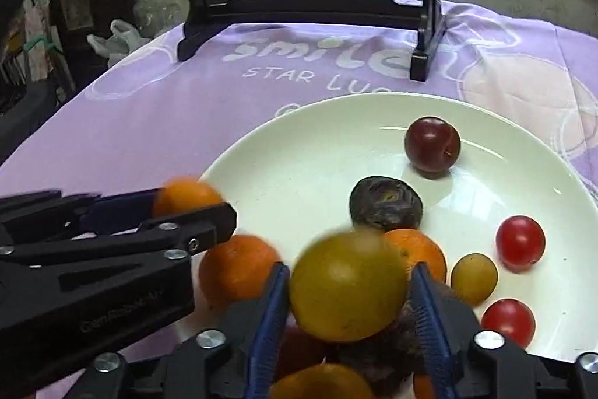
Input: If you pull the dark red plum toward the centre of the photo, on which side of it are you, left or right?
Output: left
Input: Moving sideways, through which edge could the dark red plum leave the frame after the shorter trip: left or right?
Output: right
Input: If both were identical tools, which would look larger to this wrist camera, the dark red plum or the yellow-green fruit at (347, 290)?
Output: the yellow-green fruit
